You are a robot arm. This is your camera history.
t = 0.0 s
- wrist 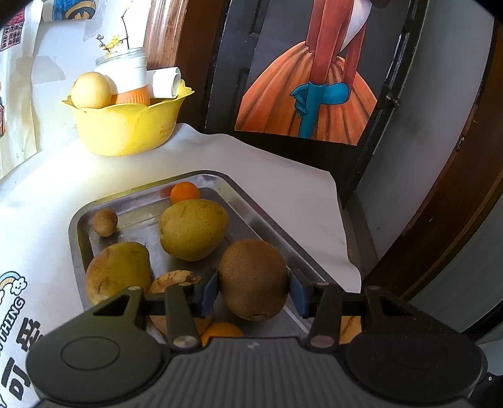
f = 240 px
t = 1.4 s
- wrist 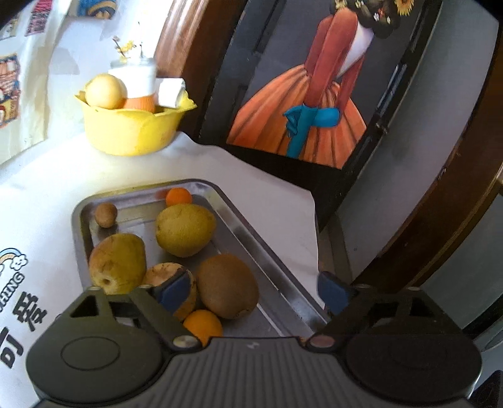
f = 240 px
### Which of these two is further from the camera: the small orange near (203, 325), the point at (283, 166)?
the point at (283, 166)

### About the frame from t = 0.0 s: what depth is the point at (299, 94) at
Estimated at 68.3 cm.

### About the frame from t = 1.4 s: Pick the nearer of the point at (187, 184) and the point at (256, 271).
Pretty sure it's the point at (256, 271).

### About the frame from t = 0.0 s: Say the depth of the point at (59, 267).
I'd estimate 16.1 cm.

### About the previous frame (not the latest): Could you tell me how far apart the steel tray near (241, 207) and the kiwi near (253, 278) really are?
It's about 14.6 cm.

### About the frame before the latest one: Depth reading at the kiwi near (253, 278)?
13.0 cm from the camera.

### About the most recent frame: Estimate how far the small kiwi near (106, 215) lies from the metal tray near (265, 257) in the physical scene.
That's roughly 18.6 cm.

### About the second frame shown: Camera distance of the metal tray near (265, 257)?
26.5 cm, roughly.

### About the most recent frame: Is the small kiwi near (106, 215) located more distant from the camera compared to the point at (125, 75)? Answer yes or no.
no

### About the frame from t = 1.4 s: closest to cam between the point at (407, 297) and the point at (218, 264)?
The point at (407, 297) is nearer the lens.

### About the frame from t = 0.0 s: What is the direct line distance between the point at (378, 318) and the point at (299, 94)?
It comes to 76.7 cm.

